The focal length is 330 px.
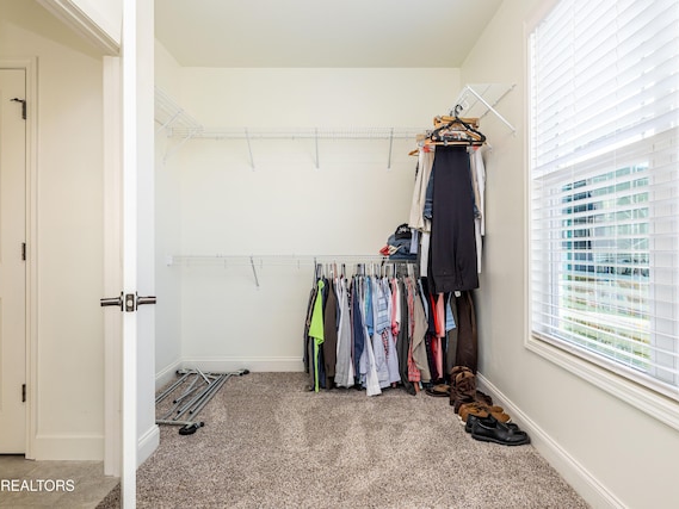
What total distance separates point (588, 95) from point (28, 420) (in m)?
3.15

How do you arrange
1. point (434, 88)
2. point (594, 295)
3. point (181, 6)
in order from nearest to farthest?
point (594, 295)
point (181, 6)
point (434, 88)

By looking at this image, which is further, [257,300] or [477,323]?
[257,300]

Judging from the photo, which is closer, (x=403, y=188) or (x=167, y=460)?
(x=167, y=460)

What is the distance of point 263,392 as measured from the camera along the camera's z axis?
257 cm

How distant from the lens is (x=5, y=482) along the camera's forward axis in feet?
5.29

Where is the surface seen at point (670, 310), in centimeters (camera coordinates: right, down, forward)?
(114, 19, 111)

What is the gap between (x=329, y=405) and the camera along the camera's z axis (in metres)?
2.34

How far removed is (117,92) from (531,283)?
7.84 ft

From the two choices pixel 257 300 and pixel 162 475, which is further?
pixel 257 300

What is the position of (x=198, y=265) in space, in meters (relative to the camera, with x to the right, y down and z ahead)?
(-1.29, 0.10, 3.08)

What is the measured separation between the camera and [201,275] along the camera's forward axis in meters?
3.08

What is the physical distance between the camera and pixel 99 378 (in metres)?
1.75

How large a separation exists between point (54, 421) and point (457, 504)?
202 cm

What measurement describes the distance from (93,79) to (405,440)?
2555 millimetres

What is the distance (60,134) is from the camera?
5.74 ft

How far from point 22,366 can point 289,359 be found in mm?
1776

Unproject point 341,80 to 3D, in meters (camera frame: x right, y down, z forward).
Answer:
(0.03, -1.58, 3.01)

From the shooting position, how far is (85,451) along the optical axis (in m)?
1.74

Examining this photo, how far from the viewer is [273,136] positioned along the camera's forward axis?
9.90 feet

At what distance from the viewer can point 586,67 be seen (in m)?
1.45

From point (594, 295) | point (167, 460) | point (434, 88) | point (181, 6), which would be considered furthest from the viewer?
point (434, 88)

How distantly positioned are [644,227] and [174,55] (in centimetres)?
342
